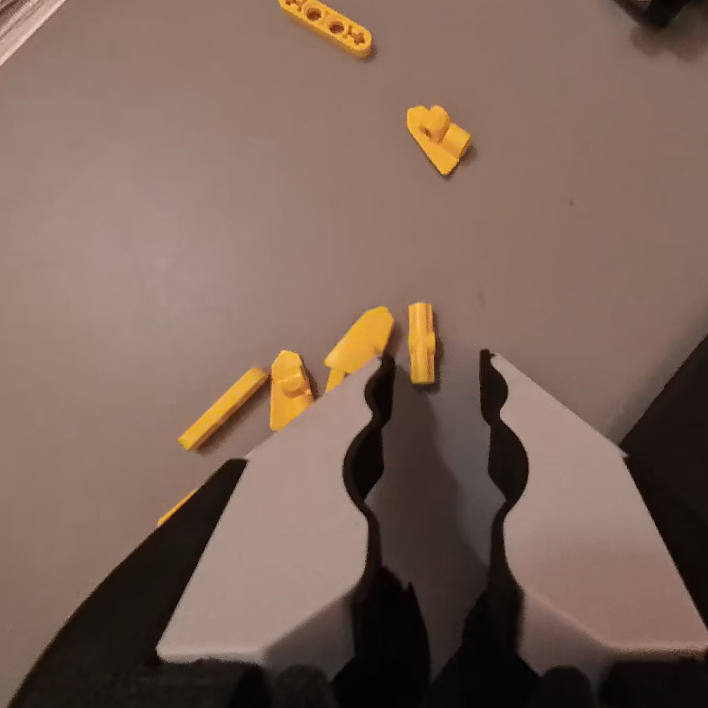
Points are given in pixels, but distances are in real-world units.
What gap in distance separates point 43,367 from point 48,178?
57 mm

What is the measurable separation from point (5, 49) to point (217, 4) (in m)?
0.064

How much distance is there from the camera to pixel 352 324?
16.3 cm

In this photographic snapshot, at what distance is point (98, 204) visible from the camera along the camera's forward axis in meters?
0.175

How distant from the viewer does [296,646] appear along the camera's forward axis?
0.063 metres

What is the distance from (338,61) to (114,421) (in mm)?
132

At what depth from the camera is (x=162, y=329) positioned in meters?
0.168

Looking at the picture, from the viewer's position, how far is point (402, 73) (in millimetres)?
175

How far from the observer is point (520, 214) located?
164 mm

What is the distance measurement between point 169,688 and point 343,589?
0.022 metres

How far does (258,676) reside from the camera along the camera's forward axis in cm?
6.1

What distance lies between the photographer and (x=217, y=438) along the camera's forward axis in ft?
0.527

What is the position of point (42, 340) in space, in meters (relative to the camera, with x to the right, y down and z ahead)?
(-0.088, -0.002, 0.170)

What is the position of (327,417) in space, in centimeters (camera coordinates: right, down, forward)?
(-0.4, 1.4, 10.6)

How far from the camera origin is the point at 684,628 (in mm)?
56

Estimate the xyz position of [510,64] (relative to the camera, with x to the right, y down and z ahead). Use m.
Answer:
(0.054, -0.094, 0.172)
